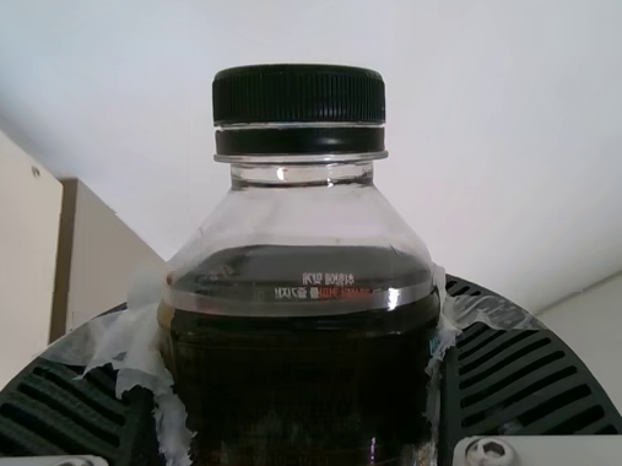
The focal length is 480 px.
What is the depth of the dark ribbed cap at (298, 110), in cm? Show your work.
Physical span ≈ 1.6 cm
Opposite edges: (298, 65), (299, 152)
Apparent span = √((299 − 298)² + (152 − 65)²) = 87 px
Distance = focal length × physical span / apparent span = 480 × 1.6 / 87 = 8.8 cm
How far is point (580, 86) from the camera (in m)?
0.726
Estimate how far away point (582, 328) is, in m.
1.279
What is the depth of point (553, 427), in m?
0.075
